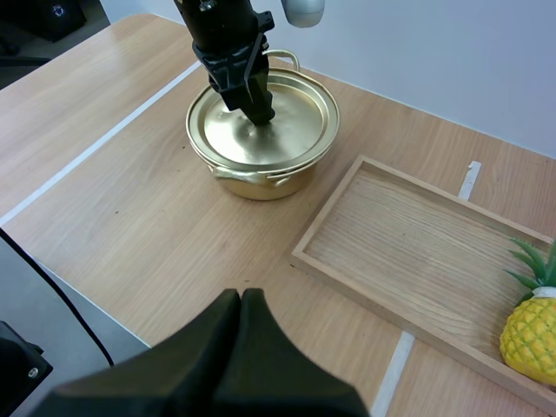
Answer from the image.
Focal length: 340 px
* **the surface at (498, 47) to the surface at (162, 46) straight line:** 51.0 centimetres.
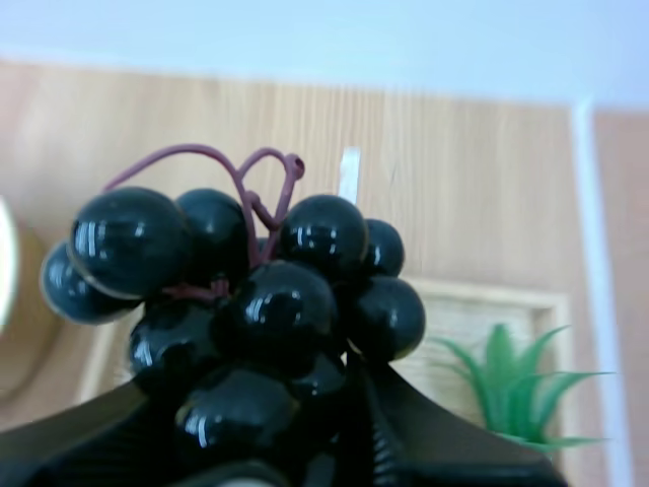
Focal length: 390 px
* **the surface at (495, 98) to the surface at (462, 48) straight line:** 5.7 centimetres.
